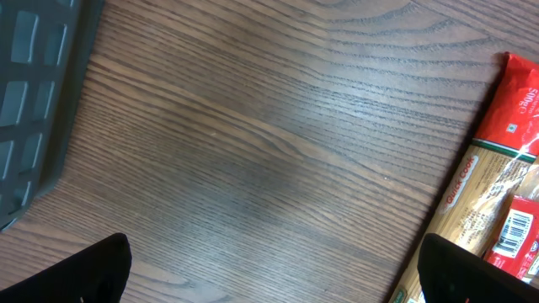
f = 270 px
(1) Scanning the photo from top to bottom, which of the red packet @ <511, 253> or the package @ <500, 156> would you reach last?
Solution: the red packet
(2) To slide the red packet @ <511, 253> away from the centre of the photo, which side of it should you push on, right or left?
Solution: left
